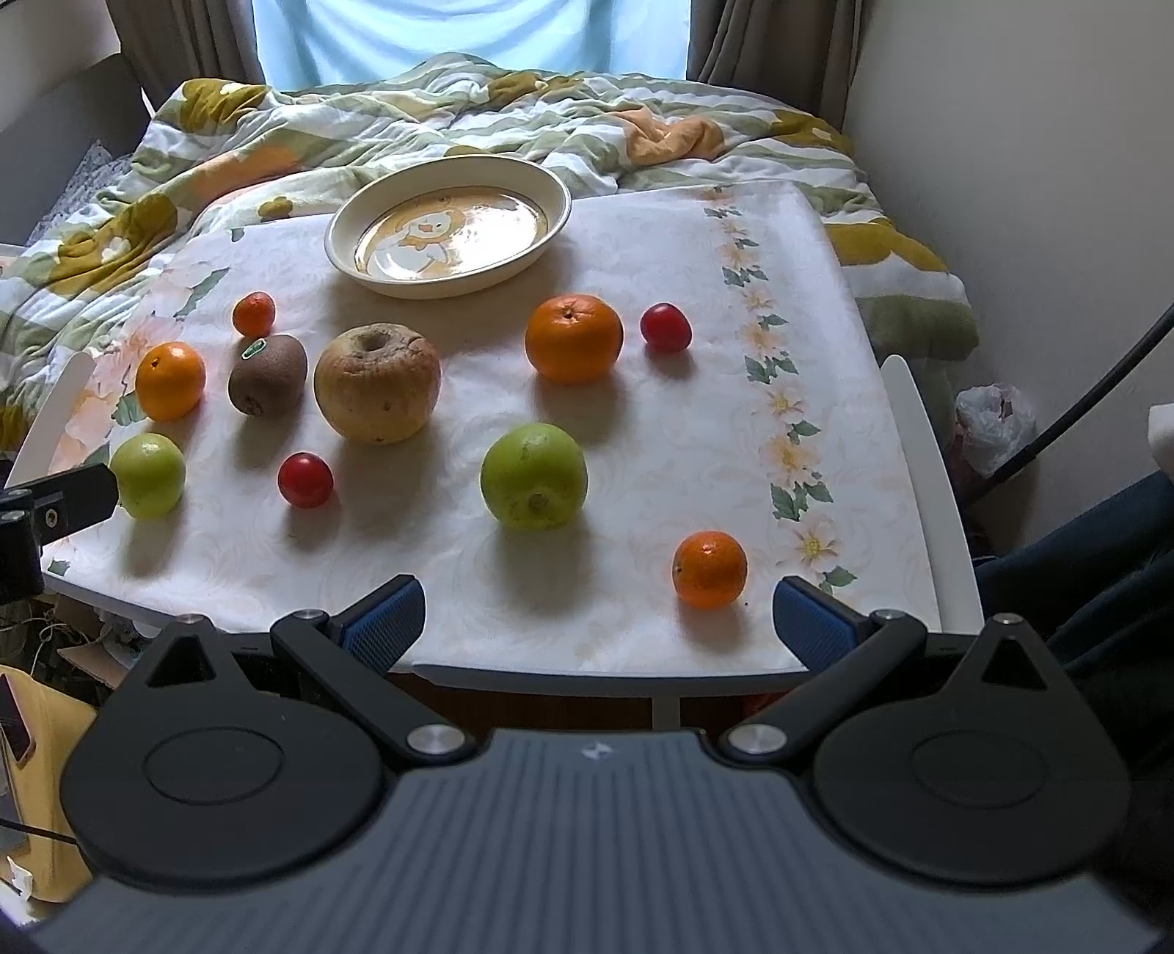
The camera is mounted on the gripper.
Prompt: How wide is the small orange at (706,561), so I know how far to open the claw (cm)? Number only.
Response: 3.5

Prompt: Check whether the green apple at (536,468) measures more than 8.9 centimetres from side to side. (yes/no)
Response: no

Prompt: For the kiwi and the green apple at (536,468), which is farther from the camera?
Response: kiwi

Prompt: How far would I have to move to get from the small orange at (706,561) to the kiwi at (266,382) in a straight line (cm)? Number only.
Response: 26.9

